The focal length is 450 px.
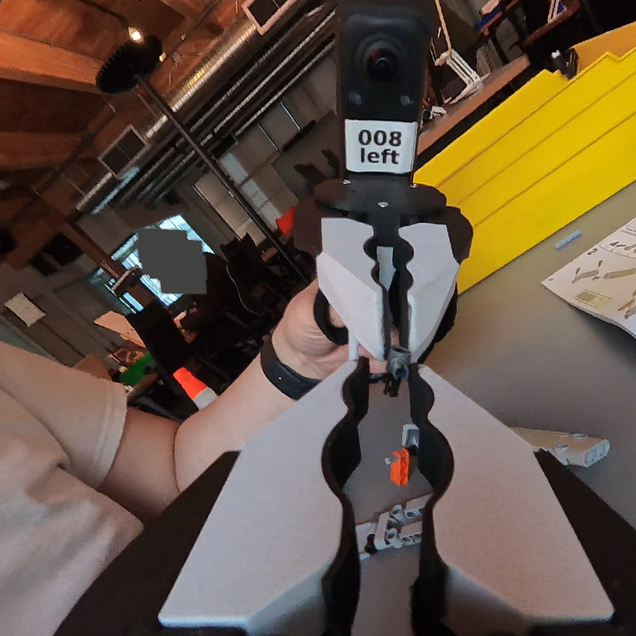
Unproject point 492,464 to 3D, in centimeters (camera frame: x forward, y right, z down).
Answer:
(8.2, 3.6, 3.0)

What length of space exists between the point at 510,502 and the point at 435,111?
1957 millimetres

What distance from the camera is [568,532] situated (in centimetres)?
6.4

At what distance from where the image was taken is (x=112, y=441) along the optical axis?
397 mm

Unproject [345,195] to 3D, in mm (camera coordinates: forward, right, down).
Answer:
(256, 19, -61)

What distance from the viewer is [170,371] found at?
8.542 feet

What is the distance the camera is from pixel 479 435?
0.298ft

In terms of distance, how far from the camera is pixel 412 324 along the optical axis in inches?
6.35

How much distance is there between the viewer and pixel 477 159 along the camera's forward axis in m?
0.390

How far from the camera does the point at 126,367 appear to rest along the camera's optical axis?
3654 millimetres

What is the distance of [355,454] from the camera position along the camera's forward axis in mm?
108

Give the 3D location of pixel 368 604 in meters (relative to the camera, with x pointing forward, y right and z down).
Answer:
(0.199, 0.026, 0.143)

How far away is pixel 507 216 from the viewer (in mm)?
410
